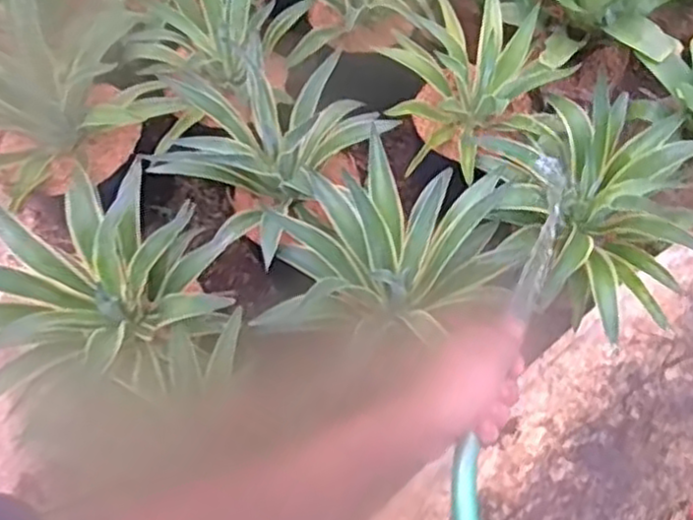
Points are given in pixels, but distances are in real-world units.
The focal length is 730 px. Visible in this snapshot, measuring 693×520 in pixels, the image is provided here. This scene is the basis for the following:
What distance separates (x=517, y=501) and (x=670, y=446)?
32.7 cm

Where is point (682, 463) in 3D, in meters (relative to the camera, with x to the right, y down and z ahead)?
(0.662, 0.401, 1.407)

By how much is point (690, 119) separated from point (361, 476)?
1.070m

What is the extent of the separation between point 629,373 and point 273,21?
1036 millimetres

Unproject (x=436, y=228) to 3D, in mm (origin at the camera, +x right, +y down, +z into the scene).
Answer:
(147, -51, 1173)

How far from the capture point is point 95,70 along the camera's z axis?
138.6cm

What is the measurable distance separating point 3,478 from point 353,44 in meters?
1.069

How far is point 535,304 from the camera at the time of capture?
1.171 metres

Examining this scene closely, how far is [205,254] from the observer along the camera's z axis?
124.9 centimetres

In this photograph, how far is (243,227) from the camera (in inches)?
51.50

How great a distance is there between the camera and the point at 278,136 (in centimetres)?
128.4

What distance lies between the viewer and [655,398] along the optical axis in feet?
4.786

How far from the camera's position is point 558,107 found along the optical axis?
1281mm

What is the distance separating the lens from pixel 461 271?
1243 millimetres

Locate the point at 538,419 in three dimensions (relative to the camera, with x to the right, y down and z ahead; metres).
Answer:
(0.386, 0.315, 1.458)

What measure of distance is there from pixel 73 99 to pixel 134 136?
12.4 centimetres

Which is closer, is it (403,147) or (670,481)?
(670,481)

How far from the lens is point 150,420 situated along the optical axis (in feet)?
4.034

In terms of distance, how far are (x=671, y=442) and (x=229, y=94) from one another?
113.2 cm
